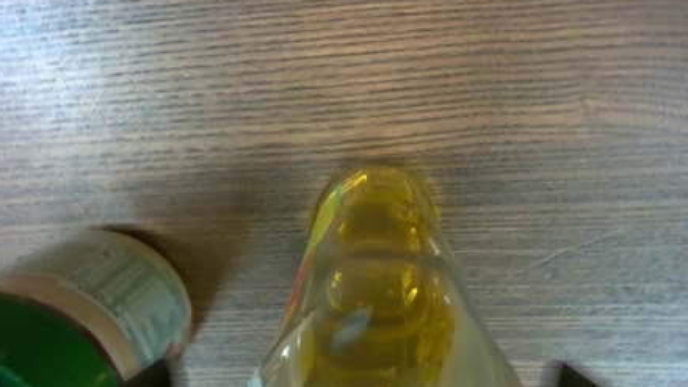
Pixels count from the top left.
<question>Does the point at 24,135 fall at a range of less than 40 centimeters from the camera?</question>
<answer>Yes.</answer>
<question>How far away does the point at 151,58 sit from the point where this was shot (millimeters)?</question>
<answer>~179 millimeters.</answer>
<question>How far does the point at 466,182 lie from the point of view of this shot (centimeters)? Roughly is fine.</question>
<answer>~18 centimeters.</answer>
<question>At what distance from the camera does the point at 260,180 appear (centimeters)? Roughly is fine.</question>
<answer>~19 centimeters.</answer>
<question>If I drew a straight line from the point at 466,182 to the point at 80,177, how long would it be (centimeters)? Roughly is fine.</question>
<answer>~14 centimeters.</answer>
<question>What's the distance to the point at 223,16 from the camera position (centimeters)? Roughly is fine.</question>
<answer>~17 centimeters.</answer>
